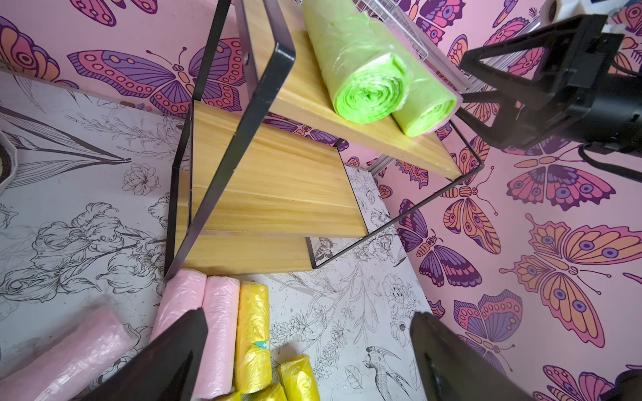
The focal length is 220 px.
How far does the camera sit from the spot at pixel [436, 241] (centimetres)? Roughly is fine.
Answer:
75
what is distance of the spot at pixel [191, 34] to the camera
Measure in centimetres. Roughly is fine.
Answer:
42
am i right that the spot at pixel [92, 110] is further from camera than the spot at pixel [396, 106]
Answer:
yes
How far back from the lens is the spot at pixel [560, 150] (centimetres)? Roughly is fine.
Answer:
54
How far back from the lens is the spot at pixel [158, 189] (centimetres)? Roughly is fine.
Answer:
41
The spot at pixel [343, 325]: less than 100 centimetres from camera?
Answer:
yes
